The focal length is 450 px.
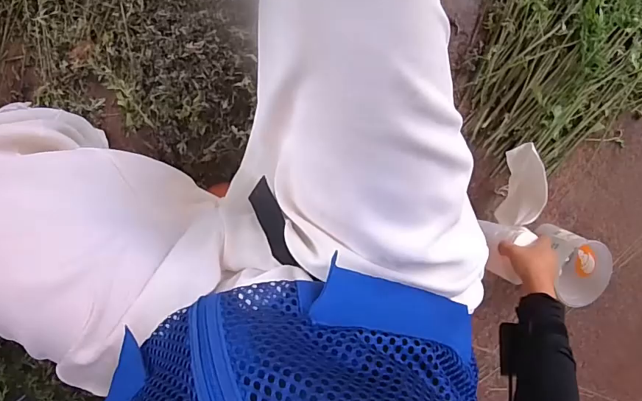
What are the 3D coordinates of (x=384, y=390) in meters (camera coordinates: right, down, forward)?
(0.036, 0.103, 0.229)

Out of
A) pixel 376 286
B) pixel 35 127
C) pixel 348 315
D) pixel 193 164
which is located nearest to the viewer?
pixel 348 315

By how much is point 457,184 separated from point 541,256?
1.021 ft

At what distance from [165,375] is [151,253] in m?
0.185

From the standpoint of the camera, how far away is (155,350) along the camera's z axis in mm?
287

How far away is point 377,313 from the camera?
31.1 centimetres

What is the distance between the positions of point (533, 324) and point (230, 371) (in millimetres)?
396

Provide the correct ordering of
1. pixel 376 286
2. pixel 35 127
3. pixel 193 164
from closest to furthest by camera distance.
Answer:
pixel 376 286 < pixel 35 127 < pixel 193 164

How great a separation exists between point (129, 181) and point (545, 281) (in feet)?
1.733

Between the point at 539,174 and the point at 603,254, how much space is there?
7.73 inches

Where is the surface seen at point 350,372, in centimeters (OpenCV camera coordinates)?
(1.8, 9.7, 24.3)

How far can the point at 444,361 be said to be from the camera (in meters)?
0.293

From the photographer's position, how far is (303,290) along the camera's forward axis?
30.7 centimetres

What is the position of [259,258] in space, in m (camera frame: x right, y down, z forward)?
(-0.058, 0.055, 0.419)

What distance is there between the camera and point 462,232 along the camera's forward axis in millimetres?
368

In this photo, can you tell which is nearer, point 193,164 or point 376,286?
point 376,286

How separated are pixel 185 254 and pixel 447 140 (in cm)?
26.8

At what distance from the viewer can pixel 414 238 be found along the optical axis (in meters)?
0.328

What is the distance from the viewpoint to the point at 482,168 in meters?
0.780

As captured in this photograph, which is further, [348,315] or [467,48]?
[467,48]

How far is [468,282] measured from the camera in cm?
38.8

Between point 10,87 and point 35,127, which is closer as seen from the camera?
point 35,127

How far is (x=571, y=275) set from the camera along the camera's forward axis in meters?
0.724
